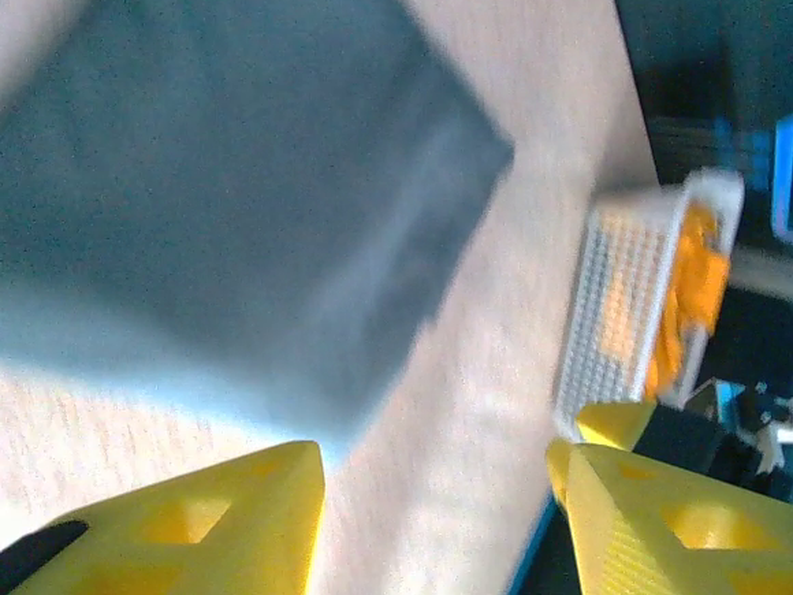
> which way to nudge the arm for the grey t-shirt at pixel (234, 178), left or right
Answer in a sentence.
That's left.
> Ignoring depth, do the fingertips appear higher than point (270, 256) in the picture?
No.
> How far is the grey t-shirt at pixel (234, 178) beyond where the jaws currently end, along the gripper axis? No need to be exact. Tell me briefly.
Estimated 15 centimeters.
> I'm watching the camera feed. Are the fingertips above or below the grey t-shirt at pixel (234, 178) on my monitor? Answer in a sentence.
In the 2D image, the fingertips are below the grey t-shirt at pixel (234, 178).
